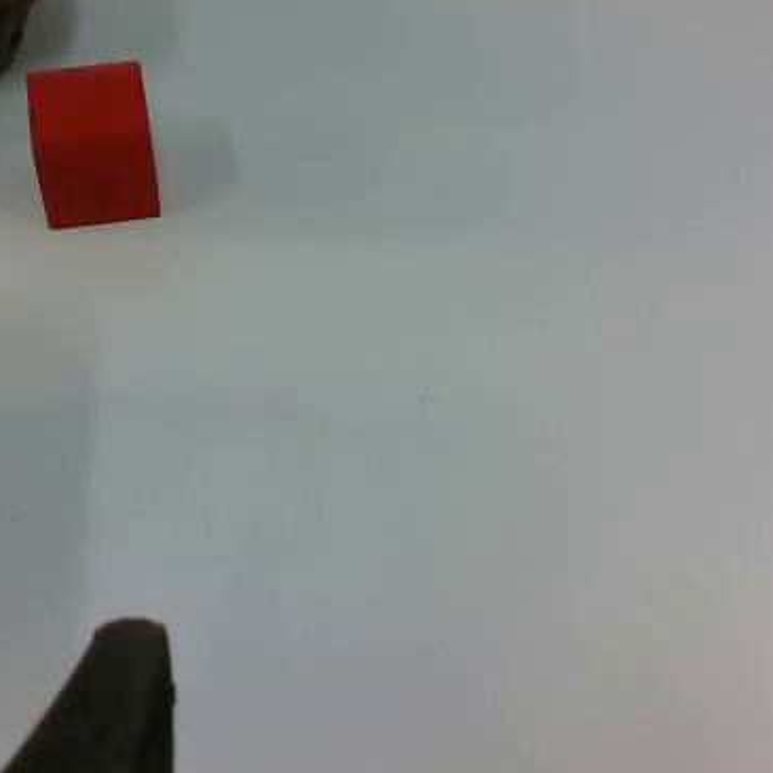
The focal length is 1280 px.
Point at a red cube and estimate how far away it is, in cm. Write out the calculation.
Position in the image: (93, 142)
Edge pixels: (83, 65), (102, 224)
Size in the image = sqrt((102 - 83)^2 + (224 - 65)^2) = 160 px
Actual size ≈ 6.8 cm
Depth = focal length * actual size / size in the image = 1280 * 6.8 / 160 = 54.4 cm
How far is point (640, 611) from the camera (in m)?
0.427
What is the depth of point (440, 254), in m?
0.538
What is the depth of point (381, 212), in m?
0.555
